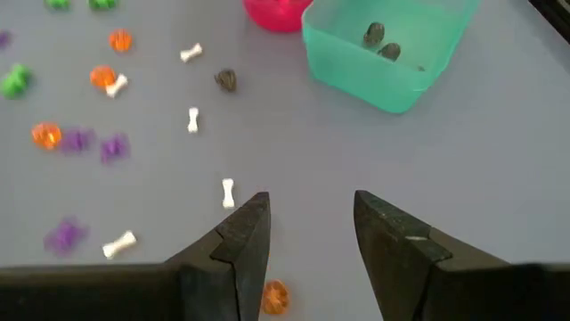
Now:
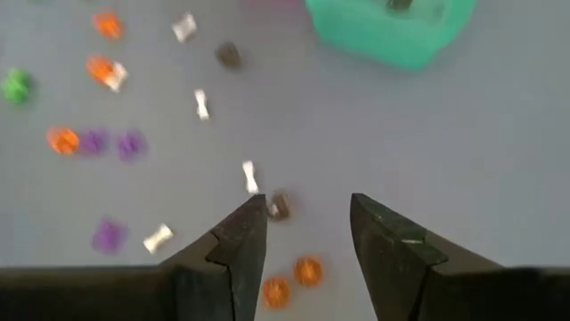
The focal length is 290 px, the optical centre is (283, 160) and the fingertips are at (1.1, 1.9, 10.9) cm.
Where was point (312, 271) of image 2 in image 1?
[280, 298]
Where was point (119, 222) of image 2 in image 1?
[81, 223]
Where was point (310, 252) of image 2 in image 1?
[279, 278]
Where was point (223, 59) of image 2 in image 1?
[221, 82]
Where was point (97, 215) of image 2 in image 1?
[59, 215]
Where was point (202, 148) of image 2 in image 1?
[185, 159]
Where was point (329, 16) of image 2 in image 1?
[324, 56]
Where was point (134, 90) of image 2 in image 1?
[130, 99]
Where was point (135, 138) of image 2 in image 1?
[121, 142]
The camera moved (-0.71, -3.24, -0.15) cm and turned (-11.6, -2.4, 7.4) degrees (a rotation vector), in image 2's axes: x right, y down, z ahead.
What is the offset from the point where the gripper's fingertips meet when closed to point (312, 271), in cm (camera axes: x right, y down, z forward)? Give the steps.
In image 1: (280, 298)
Lens distortion: small
Without the rotation = (280, 298) rotated by (11.6, 2.4, -7.4) degrees = (305, 230)
Parallax in y = 230 − 271 = -41 px
Pixels from centre = 230 − 160 = 70 px
Depth = (focal length × move down − pixels from centre × move ahead) / parallax = (290 × (-3.24) − 70 × (-0.15)) / (-41) = (-939.6 − (-10.5)) / (-41) = -929.1 / (-41) = 22.7 cm
Right of the camera = (x − centre x) × depth / focal length = (312 − 283) × 22.7 / 290 = 2.3 cm
Down from the camera = (y − centre y) × depth / focal length = (271 − 160) × 22.7 / 290 = 8.7 cm
From the fingertips = (right, down, depth) − fingertips = (2.3, 8.7, 22.7) − (1.1, 1.9, 10.9) = (1.2, 6.8, 11.8) cm
Between the fingers? no
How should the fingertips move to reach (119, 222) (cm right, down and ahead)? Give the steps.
In image 1: (81, 223)
Lens distortion: small
Without the rotation = (81, 223) rotated by (11.6, 2.4, -7.4) degrees = (110, 186)
Parallax in y = 186 − 222 = -36 px
Pixels from centre = 186 − 160 = 26 px
Depth = (focal length × move down − pixels from centre × move ahead) / parallax = (290 × (-3.24) − 26 × (-0.15)) / (-36) = (-939.6 − (-3.9)) / (-36) = -935.7 / (-36) = 26.0 cm
Right of the camera = (x − centre x) × depth / focal length = (119 − 283) × 26.0 / 290 = -14.7 cm
Down from the camera = (y − centre y) × depth / focal length = (222 − 160) × 26.0 / 290 = 5.6 cm
From the fingertips = (right, down, depth) − fingertips = (-14.7, 5.6, 26.0) − (1.1, 1.9, 10.9) = (-15.8, 3.7, 15.1) cm
Between the fingers? no
